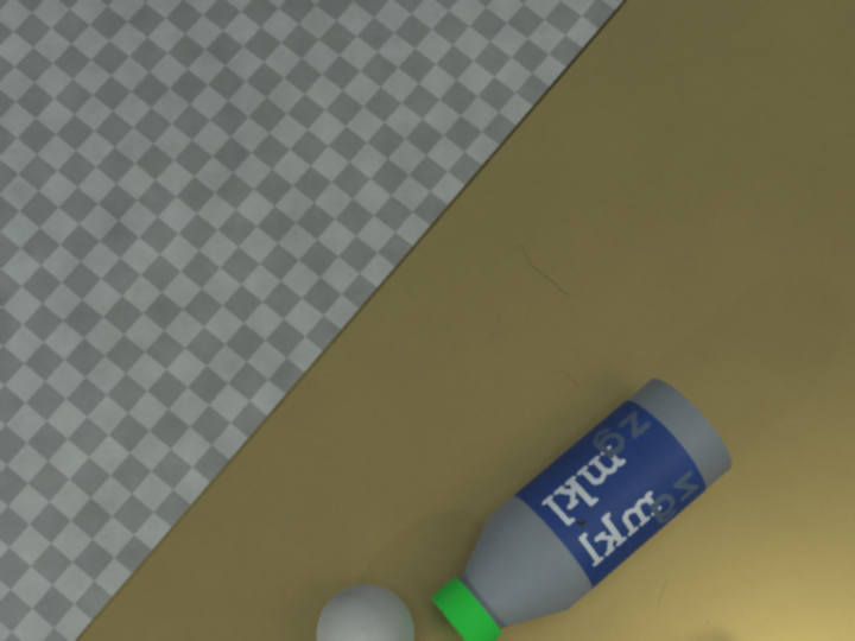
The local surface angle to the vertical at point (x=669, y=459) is 77 degrees.
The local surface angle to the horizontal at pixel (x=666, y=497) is 42 degrees.
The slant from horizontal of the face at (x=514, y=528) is 34 degrees.
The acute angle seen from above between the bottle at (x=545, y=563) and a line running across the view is 40 degrees.
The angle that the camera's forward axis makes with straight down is 14 degrees.
